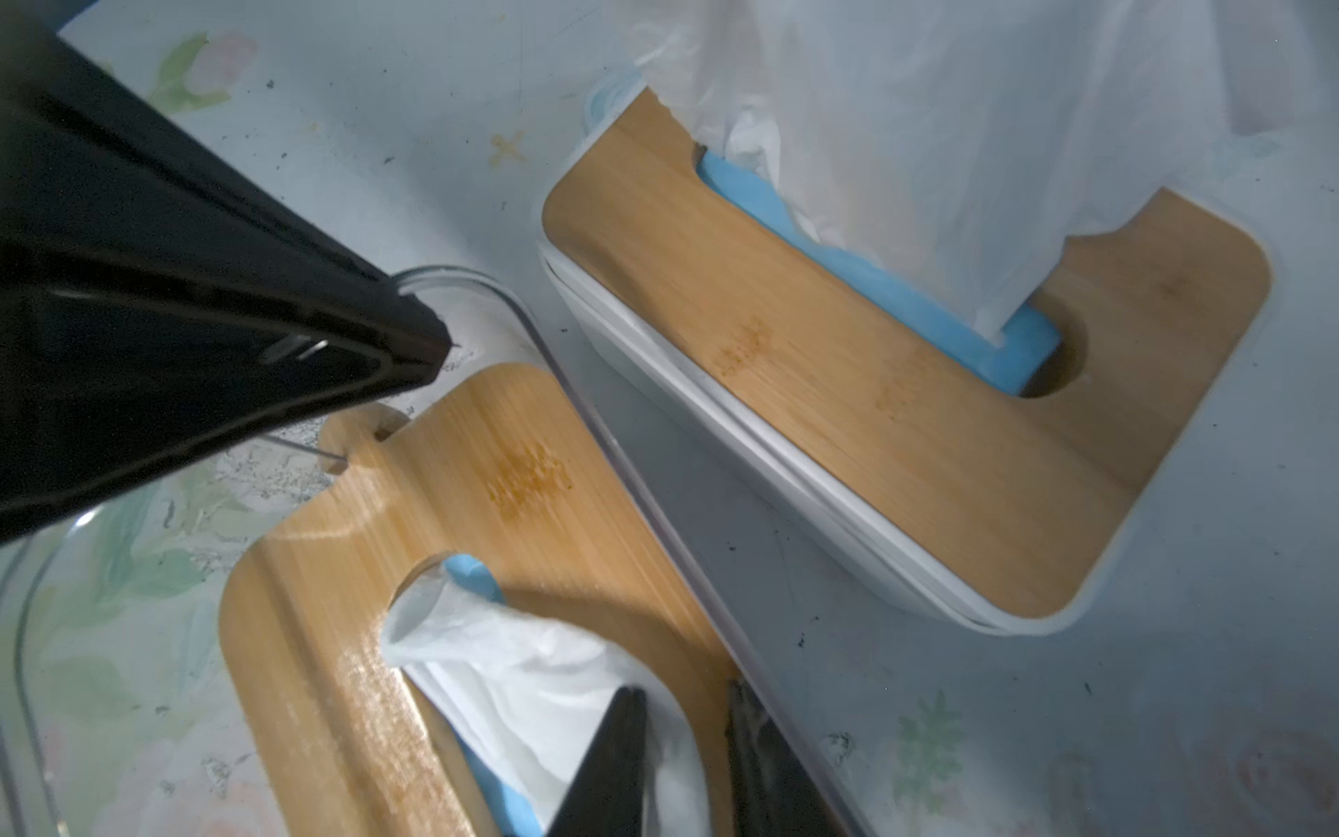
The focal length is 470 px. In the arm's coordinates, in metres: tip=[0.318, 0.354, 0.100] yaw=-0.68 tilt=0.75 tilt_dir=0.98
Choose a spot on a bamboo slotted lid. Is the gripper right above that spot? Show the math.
Bamboo slotted lid: pixel (463, 508)
Going straight down, the gripper lands at: (680, 697)
Offset right in the image ≈ -0.058 m
Offset up in the image ≈ 0.039 m
Image right, in the arm's axes = (cos(yaw), sin(yaw)) = (cos(-0.68), sin(-0.68)) = (0.778, -0.629)
Image up, in the arm's axes = (-sin(yaw), cos(yaw)) = (0.629, 0.778)
Move = offset right · image right + offset up · image up = -0.058 · (0.778, -0.629) + 0.039 · (0.629, 0.778) = (-0.021, 0.067) m
Target = tip + move = (0.318, 0.354) + (-0.021, 0.067) = (0.297, 0.421) m
Length of the move = √((-0.021)² + 0.067²) = 0.070 m
Lined up (within 0.02 m)? 0.070 ≥ 0.02, so no
